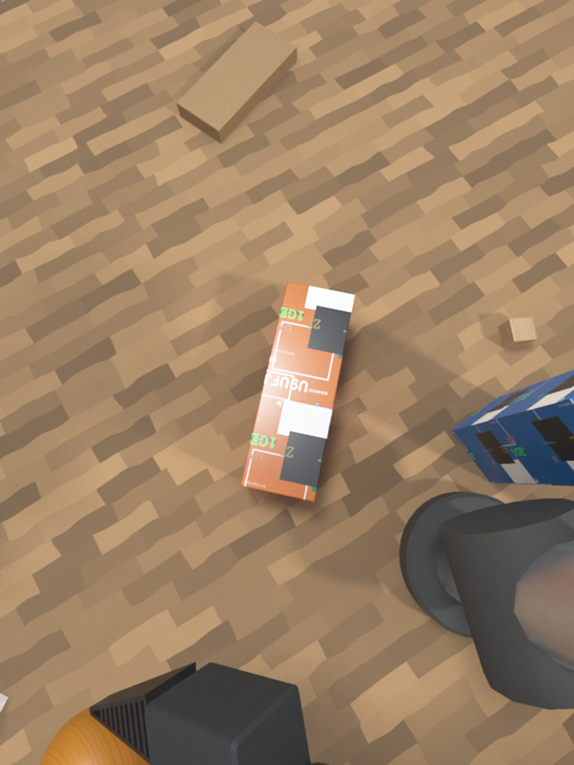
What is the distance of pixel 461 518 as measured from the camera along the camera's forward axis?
1.221ft

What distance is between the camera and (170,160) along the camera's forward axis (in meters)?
0.558

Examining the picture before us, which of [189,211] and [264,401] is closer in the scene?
[264,401]

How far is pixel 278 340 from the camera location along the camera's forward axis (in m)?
0.424

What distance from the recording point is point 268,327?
1.675ft

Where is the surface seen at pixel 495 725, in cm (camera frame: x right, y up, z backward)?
(20.6, -33.8, -42.4)

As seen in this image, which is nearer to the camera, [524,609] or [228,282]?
[524,609]

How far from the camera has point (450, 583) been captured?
38.9 centimetres

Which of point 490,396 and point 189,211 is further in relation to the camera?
point 189,211

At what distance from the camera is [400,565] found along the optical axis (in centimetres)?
45.1

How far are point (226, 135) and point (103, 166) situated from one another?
16.5cm

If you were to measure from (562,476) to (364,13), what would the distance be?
661 mm

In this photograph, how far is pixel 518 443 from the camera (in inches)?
14.57

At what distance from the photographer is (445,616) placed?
41.3cm

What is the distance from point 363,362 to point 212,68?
1.420ft

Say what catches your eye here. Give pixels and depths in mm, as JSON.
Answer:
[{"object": "cube", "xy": [517, 332], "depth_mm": 481}]

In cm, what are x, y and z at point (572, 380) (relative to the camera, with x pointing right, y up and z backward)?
(21.5, 0.1, -32.5)
